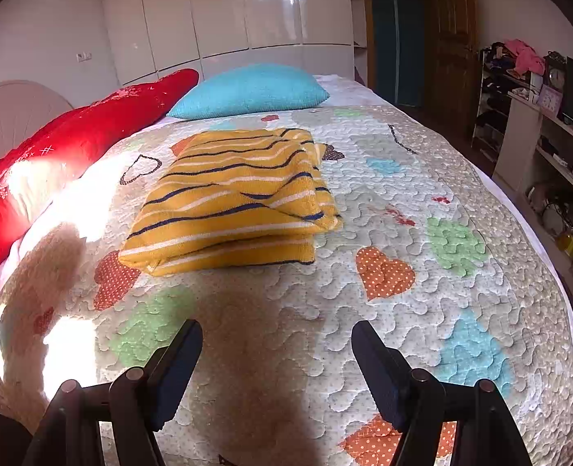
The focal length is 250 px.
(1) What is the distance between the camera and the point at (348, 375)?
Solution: 6.0 in, roughly.
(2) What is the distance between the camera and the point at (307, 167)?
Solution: 9.0 in, roughly.
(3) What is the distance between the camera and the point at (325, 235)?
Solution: 10.1 in, roughly.
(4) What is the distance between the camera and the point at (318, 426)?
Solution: 5.0 in, roughly.
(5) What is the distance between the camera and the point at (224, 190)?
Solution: 9.0 in, roughly.
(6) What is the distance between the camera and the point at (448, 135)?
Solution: 76.4 in, roughly.
